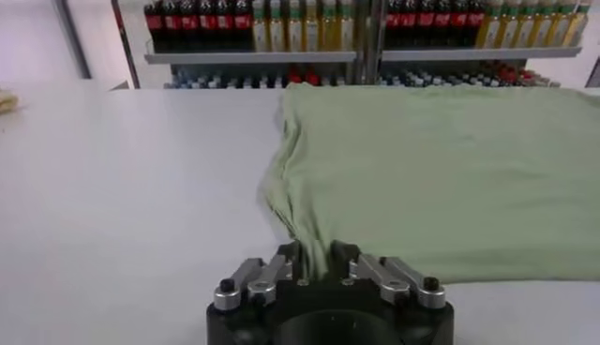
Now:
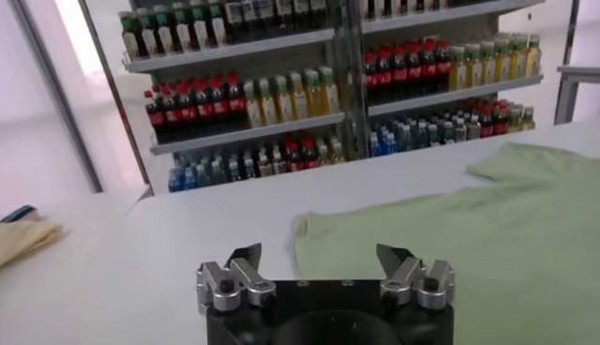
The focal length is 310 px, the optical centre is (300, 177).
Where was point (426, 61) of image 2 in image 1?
[457, 8]
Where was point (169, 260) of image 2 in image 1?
[122, 145]
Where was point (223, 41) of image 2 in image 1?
out of view
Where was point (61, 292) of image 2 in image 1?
out of view
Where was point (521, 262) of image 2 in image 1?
[501, 200]
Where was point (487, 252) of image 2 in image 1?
[466, 187]
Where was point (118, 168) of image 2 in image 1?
[114, 76]
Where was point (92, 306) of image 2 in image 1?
[25, 173]
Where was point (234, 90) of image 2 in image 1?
[242, 5]
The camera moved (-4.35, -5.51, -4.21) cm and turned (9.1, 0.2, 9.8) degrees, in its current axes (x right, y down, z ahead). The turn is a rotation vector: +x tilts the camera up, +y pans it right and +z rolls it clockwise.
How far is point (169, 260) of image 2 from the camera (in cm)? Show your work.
In image 1: (122, 145)
Lens distortion: small
With the camera's turn undone = (122, 145) rotated by (-9.1, -0.2, -9.8) degrees = (121, 225)
Shift in x = 121 − 169 = -48 px
Pixels from centre = 121 − 300 = -179 px
Depth = (focal length × move right − pixels from centre × move ahead) / shift = (310 × (-4.35) − (-179) × (-4.21)) / (-48) = (-1348.5 − 753.59) / (-48) = -2102.09 / (-48) = 43.8 cm
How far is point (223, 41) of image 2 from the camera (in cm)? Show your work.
In image 1: out of view, so can't triangulate
Depth ≈ 129.4 cm
